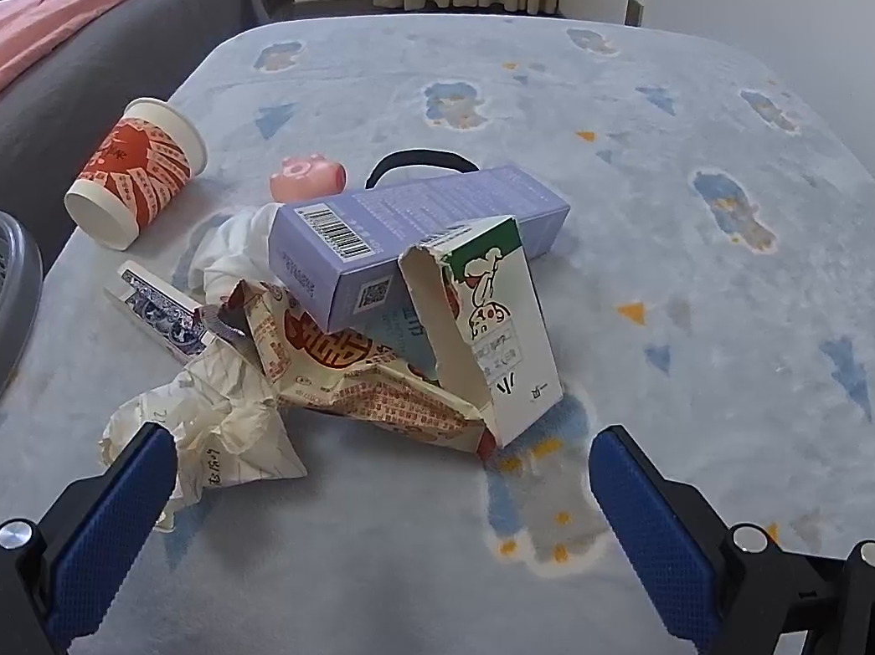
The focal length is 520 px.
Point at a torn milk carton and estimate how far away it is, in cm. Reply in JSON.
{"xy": [501, 328], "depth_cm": 18.0}
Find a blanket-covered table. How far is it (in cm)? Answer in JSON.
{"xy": [761, 361], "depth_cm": 21.5}
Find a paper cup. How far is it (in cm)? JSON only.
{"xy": [133, 181], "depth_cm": 27.5}
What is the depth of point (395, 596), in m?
0.162
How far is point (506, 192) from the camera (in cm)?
25.1
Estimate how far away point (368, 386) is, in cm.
18.4
